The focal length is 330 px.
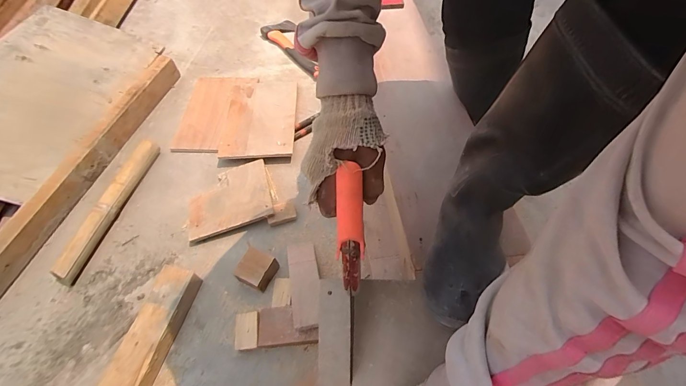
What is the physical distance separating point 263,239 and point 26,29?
1105 millimetres

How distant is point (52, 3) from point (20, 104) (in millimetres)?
648

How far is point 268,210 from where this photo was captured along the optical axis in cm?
78.3

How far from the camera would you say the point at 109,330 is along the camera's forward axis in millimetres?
682

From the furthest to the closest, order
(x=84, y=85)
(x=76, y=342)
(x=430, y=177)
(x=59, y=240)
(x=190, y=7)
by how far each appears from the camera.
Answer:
(x=190, y=7) → (x=84, y=85) → (x=59, y=240) → (x=76, y=342) → (x=430, y=177)

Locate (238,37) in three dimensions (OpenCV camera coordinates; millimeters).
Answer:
(-393, -586, 1235)

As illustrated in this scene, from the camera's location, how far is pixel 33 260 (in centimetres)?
78.7

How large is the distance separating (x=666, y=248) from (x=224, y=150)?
890 millimetres

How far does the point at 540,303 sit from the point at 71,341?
868 mm

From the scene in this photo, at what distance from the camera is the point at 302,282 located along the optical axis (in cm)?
68.8

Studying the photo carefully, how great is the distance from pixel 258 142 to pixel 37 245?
579mm

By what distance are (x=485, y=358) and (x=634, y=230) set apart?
0.488ft

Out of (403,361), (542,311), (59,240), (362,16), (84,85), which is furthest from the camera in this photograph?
(84,85)

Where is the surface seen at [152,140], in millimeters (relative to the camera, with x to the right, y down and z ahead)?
(-532, -148, 919)

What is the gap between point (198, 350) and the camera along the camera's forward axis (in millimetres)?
658

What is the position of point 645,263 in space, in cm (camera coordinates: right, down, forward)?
(15.2, 3.5, 16.5)

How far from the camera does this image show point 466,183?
0.426 metres

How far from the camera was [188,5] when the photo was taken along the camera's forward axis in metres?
1.377

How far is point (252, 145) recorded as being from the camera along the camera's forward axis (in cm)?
88.9

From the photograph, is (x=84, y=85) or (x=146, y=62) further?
(x=146, y=62)

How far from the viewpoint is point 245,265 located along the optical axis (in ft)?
2.247

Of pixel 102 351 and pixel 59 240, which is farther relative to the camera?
pixel 59 240
